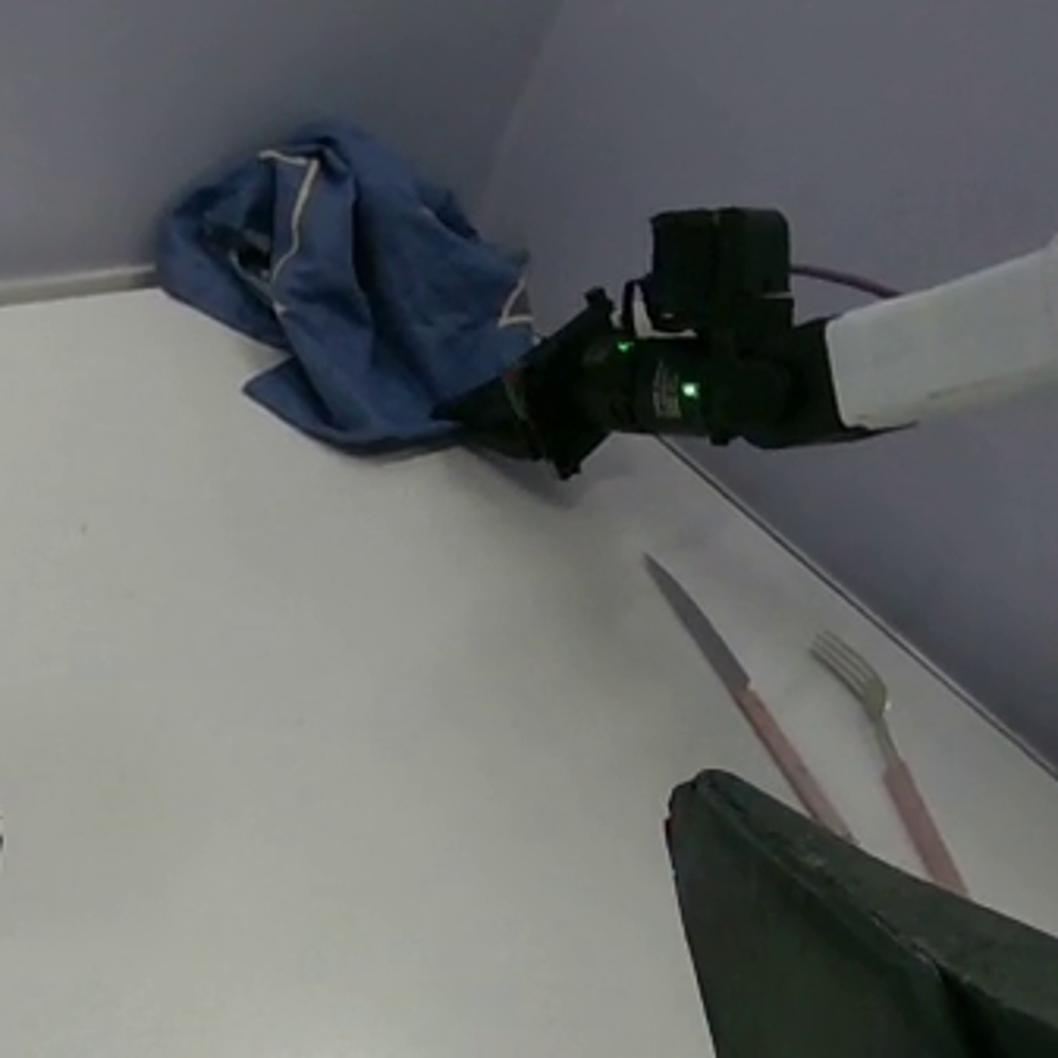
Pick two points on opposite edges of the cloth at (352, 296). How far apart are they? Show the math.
Physical size ≈ 21.5 cm
Endpoints: (224, 174), (456, 395)
Apparent size = √((456 - 224)² + (395 - 174)²) = 320 px
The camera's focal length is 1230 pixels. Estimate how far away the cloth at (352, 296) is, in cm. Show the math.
Depth = focal length × physical size / apparent size = 1230 × 21.5 / 320 = 82.6 cm
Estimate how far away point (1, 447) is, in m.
0.638
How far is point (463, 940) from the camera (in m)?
0.521
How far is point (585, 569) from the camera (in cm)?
74.3
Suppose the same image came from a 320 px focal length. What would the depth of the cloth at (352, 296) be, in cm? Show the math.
Depth = focal length × physical size / apparent size = 320 × 21.5 / 320 = 21.5 cm
